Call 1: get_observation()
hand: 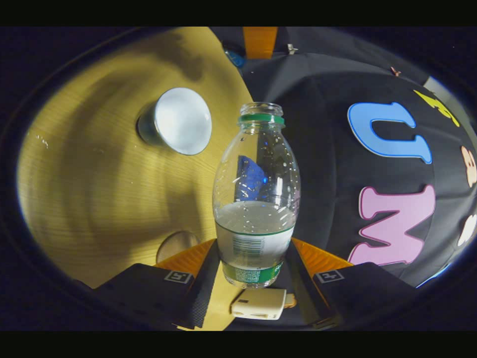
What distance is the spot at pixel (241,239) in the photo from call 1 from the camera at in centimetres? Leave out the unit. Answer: 10.4
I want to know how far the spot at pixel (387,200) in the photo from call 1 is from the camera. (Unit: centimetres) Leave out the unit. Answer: 38.6
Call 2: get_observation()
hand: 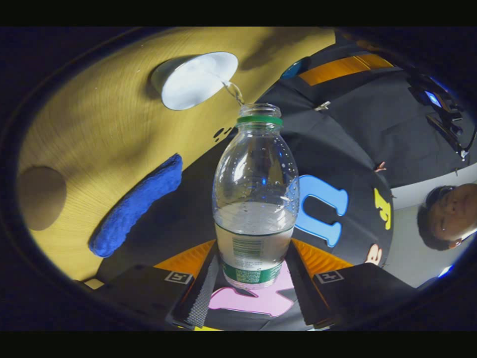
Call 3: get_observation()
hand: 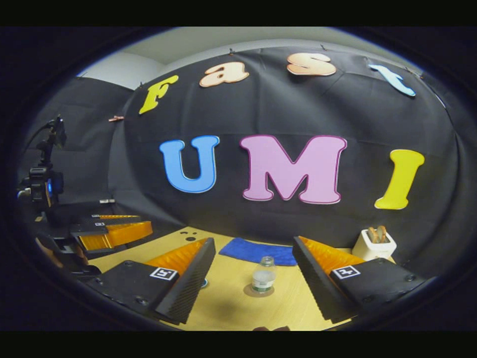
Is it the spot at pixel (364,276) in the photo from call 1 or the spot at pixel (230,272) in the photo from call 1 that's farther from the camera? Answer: spot at pixel (230,272) in the photo from call 1
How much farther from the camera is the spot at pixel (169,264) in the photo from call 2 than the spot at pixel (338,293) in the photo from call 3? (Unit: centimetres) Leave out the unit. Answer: 4.4
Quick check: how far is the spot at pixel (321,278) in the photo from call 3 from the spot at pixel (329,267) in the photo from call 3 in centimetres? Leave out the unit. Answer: 1.5
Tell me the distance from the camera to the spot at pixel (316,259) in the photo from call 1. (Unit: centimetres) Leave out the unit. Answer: 9.3
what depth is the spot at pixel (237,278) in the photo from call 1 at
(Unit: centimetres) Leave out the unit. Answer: 11.8
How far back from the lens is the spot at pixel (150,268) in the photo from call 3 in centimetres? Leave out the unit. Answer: 7.3
